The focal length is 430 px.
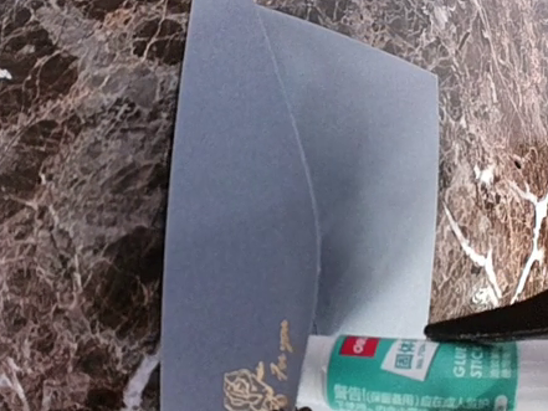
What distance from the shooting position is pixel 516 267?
20.7 cm

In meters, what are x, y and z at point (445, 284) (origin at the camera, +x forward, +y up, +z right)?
(0.174, -0.035, 0.075)

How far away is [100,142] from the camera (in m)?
0.106

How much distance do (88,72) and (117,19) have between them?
0.018 m

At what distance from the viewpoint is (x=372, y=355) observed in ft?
0.356

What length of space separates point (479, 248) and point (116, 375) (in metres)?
0.165

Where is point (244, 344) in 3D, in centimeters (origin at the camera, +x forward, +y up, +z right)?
(11.9, -4.0, -0.9)

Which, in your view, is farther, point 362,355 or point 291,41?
point 291,41

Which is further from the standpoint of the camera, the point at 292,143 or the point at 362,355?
the point at 292,143

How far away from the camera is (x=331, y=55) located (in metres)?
0.143

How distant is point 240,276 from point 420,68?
0.116m

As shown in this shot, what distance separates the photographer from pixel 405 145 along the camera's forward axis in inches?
6.32

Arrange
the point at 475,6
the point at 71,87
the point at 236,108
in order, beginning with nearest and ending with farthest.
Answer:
1. the point at 71,87
2. the point at 236,108
3. the point at 475,6

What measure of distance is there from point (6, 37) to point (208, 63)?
0.059 m

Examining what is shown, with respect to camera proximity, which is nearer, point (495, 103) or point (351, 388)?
point (351, 388)

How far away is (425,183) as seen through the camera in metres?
0.166

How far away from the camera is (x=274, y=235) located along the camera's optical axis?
126mm

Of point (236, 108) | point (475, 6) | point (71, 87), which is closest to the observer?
point (71, 87)

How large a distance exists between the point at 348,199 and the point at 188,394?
8.2cm

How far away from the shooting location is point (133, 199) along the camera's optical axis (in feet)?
0.364

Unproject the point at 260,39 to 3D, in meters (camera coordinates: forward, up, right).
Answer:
(0.127, 0.052, -0.004)

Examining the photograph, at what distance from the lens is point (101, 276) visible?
0.106 m
